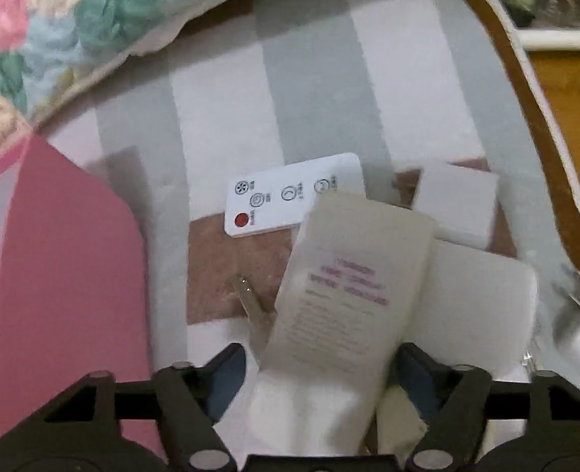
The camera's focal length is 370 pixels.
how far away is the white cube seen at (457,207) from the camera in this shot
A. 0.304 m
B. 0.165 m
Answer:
B.
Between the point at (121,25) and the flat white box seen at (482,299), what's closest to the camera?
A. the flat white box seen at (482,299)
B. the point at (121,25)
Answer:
A.
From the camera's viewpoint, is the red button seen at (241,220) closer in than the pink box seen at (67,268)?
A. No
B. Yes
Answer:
A.
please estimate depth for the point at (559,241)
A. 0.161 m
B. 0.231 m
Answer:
A.
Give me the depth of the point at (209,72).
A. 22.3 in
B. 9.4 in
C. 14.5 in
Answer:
B.
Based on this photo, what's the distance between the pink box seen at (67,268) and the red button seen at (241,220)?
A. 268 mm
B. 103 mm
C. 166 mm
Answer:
B.
